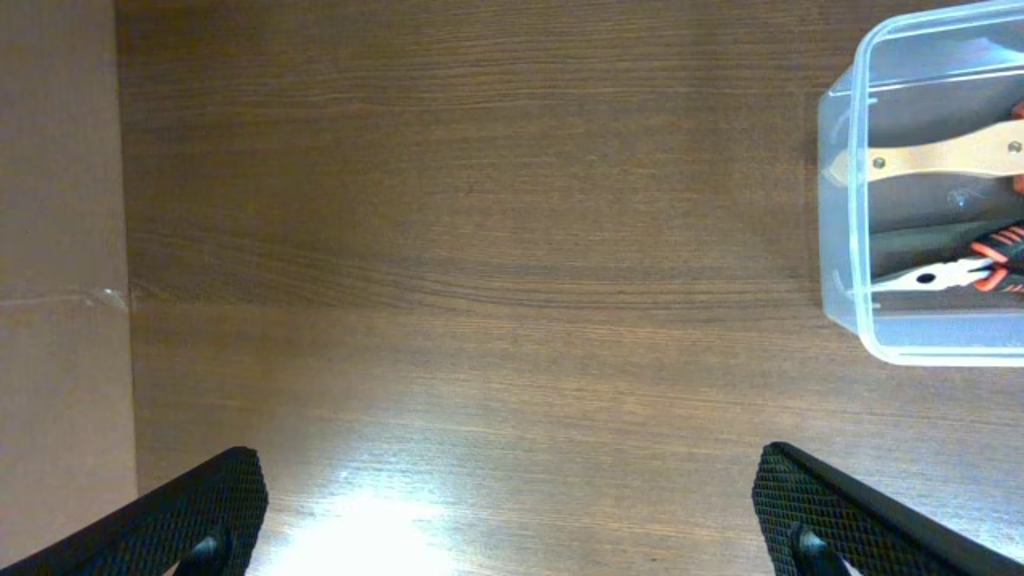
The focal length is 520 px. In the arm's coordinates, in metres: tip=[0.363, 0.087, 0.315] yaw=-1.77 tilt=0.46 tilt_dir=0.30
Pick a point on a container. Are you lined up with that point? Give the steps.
Container: at (930, 87)
Going straight down, the gripper lands at: (608, 314)
Error right in the picture ≈ 0.214 m
Error up in the picture ≈ 0.164 m
Picture right, in the arm's axes = (cos(yaw), sin(yaw)) = (cos(-1.77), sin(-1.77)) = (-0.198, -0.980)
Picture up, in the arm's axes = (-sin(yaw), cos(yaw)) = (0.980, -0.198)
Move = error right × picture right + error up × picture up = 0.214 × (-0.198, -0.980) + 0.164 × (0.980, -0.198) = (0.118, -0.242) m
New position = tip + move = (0.363, 0.087) + (0.118, -0.242) = (0.481, -0.155) m
Length of the move = √(0.118² + (-0.242)²) = 0.269 m
Lined up (within 0.02 m)? 0.269 ≥ 0.02, so no
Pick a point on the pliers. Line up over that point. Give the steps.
Pliers: at (989, 271)
Going straight down, the gripper lands at: (608, 314)
Error right in the picture ≈ 0.248 m
Error up in the picture ≈ 0.039 m
Picture right, in the arm's axes = (cos(yaw), sin(yaw)) = (cos(-1.77), sin(-1.77)) = (-0.198, -0.980)
Picture up, in the arm's axes = (-sin(yaw), cos(yaw)) = (0.980, -0.198)
Move = error right × picture right + error up × picture up = 0.248 × (-0.198, -0.980) + 0.039 × (0.980, -0.198) = (-0.011, -0.251) m
New position = tip + move = (0.363, 0.087) + (-0.011, -0.251) = (0.352, -0.164) m
Length of the move = √((-0.011)² + (-0.251)²) = 0.251 m
Already lined up (within 0.02 m)? 0.251 ≥ 0.02, so no
